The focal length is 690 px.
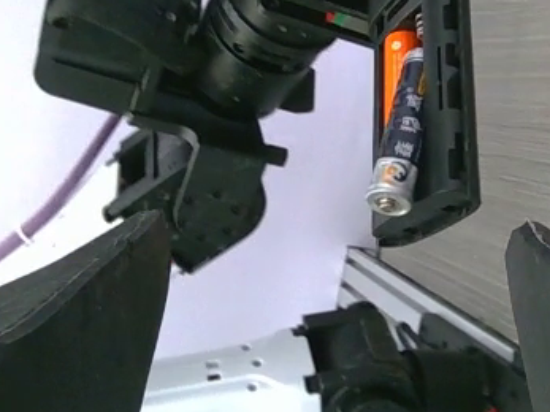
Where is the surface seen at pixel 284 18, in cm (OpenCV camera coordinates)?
(0.4, -6.5, 23.5)

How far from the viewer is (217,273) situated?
0.785 metres

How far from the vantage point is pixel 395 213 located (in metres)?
0.150

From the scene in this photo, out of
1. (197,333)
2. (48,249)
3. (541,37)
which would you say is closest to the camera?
(48,249)

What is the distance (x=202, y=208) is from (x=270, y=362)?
0.563 ft

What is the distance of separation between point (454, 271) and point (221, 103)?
13.39 inches

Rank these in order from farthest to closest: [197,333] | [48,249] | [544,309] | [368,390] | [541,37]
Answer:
[197,333] > [541,37] > [368,390] > [48,249] > [544,309]

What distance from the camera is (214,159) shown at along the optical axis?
323 millimetres

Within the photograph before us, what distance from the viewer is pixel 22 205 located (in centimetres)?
71.4

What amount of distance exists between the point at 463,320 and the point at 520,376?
91 millimetres

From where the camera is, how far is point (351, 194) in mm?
800

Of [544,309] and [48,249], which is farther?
[48,249]

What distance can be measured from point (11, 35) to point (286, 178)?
31.3 cm

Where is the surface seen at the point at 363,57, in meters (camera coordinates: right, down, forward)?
(0.101, -0.168, 0.761)

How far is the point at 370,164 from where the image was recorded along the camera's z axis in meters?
0.794

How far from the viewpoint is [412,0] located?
16.6cm

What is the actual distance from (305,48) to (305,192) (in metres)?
0.506

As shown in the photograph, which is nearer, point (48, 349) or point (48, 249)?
point (48, 349)

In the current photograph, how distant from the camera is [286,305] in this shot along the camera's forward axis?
0.818m

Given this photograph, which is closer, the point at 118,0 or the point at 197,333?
the point at 118,0

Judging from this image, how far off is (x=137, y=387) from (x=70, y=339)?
0.035 m

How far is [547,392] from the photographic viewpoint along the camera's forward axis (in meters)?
0.117

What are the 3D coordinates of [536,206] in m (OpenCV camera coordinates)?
(0.195, 0.001, 0.493)
